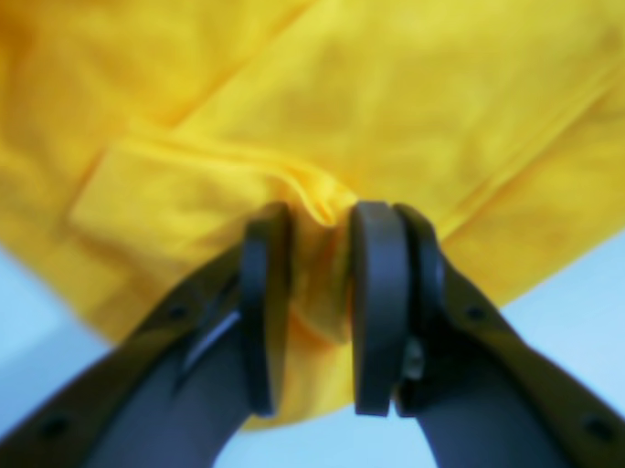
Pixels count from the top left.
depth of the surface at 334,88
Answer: 0.108 m.
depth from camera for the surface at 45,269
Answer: 0.135 m.
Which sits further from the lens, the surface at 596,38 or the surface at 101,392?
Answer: The surface at 596,38.
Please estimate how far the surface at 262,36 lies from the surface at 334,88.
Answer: 0.018 m.
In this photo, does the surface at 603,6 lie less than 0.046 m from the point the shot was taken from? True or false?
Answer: False.
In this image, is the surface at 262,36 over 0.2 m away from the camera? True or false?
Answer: False.
